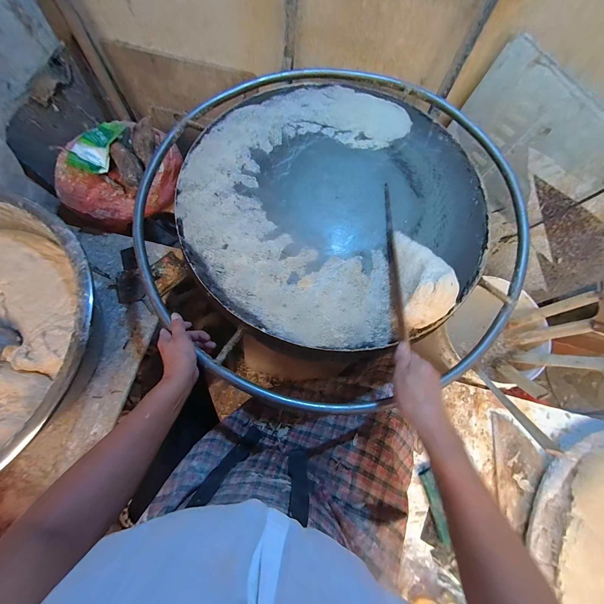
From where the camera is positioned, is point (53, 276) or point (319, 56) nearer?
point (53, 276)

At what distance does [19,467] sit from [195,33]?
1.202 meters

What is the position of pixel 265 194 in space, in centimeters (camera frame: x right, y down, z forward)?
(-7.5, -21.8, 52.2)

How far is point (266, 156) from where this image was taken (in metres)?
0.551

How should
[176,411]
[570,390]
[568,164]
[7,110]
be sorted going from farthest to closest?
[570,390]
[7,110]
[568,164]
[176,411]

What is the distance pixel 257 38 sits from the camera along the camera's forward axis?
76.3 centimetres

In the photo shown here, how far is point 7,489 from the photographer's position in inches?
20.87

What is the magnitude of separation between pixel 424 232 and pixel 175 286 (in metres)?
0.608

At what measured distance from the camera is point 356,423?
500mm

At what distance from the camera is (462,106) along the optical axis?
0.753 m

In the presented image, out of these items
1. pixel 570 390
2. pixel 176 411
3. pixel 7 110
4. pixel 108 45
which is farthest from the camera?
pixel 570 390

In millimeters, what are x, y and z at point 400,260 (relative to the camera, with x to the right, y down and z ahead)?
(177, -75, 463)

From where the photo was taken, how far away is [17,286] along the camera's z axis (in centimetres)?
56.7

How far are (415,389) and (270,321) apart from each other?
245 millimetres

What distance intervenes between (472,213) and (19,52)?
4.186 ft

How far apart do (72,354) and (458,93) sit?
3.706 feet

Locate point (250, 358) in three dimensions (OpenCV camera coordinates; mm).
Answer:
(-251, 277, 1250)

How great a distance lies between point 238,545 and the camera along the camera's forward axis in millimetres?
232

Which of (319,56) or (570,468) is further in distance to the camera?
(319,56)

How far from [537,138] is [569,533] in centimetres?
87.3

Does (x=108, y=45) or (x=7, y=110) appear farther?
(x=108, y=45)

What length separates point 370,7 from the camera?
63.5 cm

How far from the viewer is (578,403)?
4.184 feet
